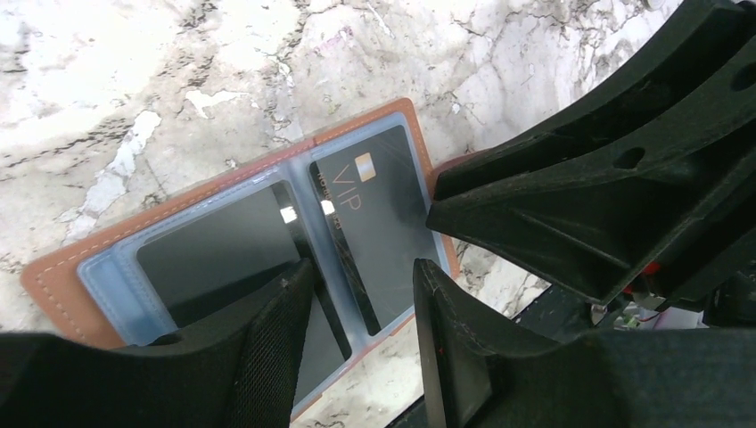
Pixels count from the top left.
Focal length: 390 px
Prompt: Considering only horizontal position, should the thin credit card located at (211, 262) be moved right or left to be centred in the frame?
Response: right

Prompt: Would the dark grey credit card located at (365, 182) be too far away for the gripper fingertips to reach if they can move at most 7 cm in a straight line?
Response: no

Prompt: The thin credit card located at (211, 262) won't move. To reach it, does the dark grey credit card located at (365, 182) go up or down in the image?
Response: down

